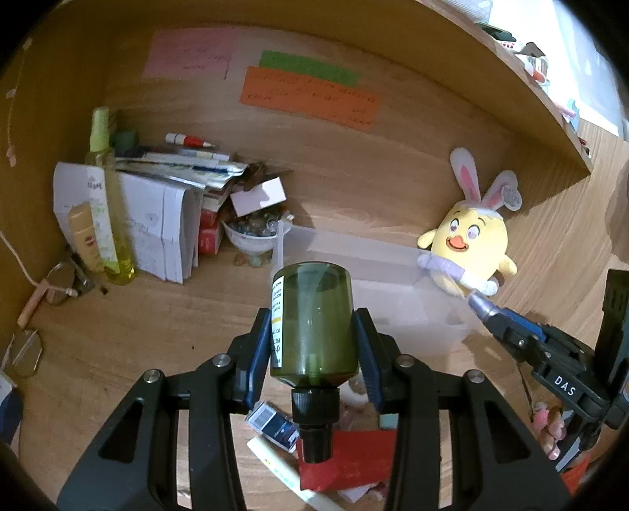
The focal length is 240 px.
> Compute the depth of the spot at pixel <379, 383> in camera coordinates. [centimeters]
About 6.6 centimeters.
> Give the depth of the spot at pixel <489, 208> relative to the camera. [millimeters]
About 358 millimeters.
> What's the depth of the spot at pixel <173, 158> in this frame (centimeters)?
About 24.8 centimeters.
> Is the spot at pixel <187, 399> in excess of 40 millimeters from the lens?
Yes.
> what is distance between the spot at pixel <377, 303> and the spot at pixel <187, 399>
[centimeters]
About 32.3 centimeters.
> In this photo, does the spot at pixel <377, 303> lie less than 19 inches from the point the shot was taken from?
Yes.
